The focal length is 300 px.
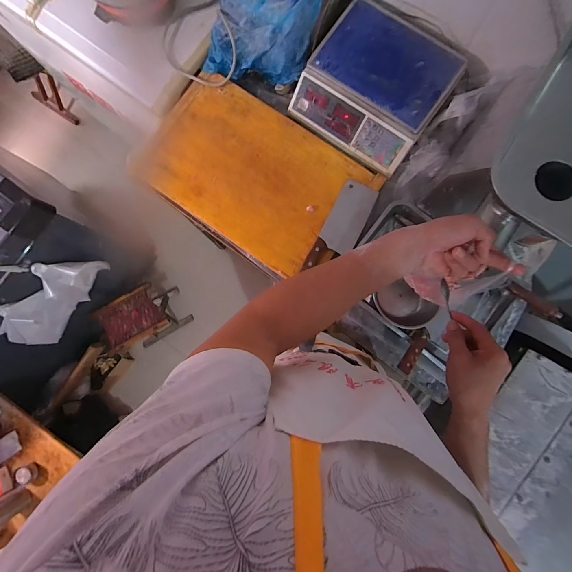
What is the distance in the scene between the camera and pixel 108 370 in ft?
5.219

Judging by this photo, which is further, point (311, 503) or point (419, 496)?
point (419, 496)

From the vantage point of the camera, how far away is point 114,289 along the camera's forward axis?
159.5 centimetres

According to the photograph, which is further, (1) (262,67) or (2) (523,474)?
(1) (262,67)

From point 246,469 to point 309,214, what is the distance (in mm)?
670

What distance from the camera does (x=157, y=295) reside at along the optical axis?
170.9cm

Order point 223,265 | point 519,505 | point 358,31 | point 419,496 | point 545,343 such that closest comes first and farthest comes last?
1. point 419,496
2. point 519,505
3. point 358,31
4. point 545,343
5. point 223,265

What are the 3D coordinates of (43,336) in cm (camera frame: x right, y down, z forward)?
(-92.0, 19.0, 113.0)

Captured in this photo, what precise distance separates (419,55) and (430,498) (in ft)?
3.045

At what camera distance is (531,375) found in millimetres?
747

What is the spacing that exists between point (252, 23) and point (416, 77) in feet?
1.402

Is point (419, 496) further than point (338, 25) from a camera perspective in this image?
No

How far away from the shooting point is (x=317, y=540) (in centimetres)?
16.0

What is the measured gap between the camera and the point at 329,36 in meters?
0.756

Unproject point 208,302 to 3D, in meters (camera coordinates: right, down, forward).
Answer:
(-0.449, 0.095, 1.720)

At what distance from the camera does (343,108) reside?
2.520 feet

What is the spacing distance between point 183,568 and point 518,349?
3.127 feet

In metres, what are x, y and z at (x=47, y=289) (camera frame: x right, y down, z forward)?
(-0.815, 0.013, 1.020)

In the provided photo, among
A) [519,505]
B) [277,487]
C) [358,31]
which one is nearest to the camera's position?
[277,487]

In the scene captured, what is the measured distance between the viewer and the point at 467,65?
758 millimetres

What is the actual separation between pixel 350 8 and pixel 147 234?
132.4cm

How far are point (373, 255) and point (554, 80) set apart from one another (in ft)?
1.214

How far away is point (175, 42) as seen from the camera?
0.857 meters
